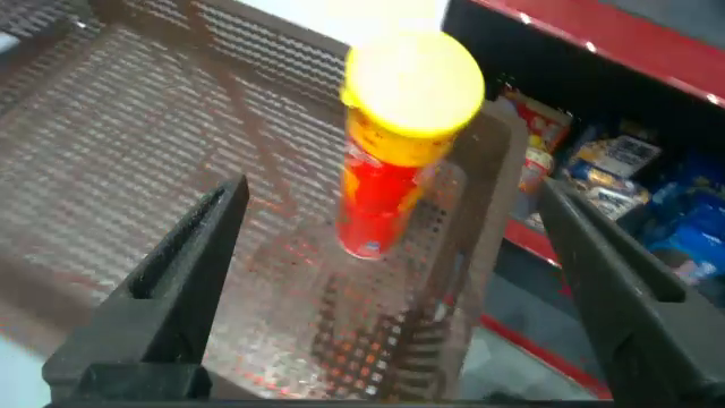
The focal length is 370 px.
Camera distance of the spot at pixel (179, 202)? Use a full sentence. The camera is separated from the spot at pixel (179, 202) by 38.6 cm.
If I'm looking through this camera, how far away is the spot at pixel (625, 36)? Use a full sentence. In this image, the depth of the spot at pixel (625, 36) is roughly 39.2 cm.
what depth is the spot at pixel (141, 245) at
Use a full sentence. The spot at pixel (141, 245) lies at roughly 38.1 cm from the camera.
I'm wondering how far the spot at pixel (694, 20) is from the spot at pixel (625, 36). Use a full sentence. Measured point to point, the spot at pixel (625, 36) and the spot at pixel (694, 20) are 6.5 cm apart.
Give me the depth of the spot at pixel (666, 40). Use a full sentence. The spot at pixel (666, 40) is at a depth of 37.7 cm.
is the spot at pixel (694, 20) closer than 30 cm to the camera No
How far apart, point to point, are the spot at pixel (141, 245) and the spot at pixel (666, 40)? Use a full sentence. The estimated distance from the spot at pixel (666, 40) to the spot at pixel (141, 245) is 57.9 cm.
